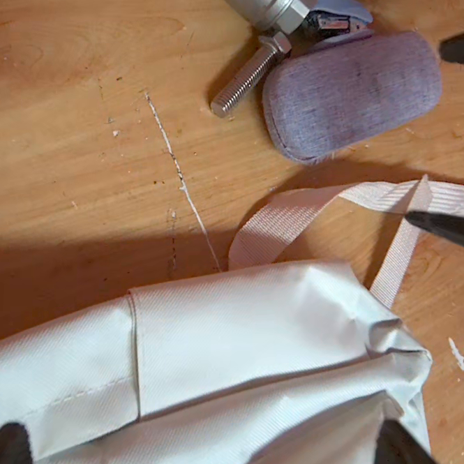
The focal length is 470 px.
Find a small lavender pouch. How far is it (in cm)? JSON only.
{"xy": [339, 93], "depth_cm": 29.3}
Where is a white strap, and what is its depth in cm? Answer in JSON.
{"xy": [283, 218], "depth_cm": 29.9}
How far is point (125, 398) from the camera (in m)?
0.199
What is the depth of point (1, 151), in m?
0.231
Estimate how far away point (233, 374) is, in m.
0.228
